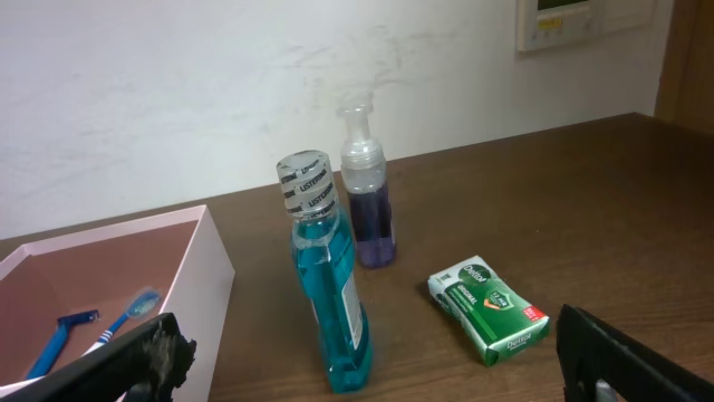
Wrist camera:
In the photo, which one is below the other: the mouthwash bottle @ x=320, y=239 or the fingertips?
The fingertips appear below the mouthwash bottle @ x=320, y=239 in the photo.
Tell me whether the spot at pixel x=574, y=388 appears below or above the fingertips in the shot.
In the shot, the spot at pixel x=574, y=388 is below the fingertips.
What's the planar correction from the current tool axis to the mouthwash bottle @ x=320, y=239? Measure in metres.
Aligning the claw with the mouthwash bottle @ x=320, y=239 in the end effector's frame takes 0.020 metres to the left and 0.038 metres down.
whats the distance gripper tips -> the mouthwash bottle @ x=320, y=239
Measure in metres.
Distance from the fingertips to the mouthwash bottle @ x=320, y=239: 0.120 metres.
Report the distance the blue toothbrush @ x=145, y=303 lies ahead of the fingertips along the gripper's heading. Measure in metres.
Looking down the gripper's axis, the fingertips are behind the blue toothbrush @ x=145, y=303 by 0.234 metres.
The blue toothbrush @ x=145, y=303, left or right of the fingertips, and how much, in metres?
Taken left-right from the claw, the blue toothbrush @ x=145, y=303 is located 0.227 metres to the left.
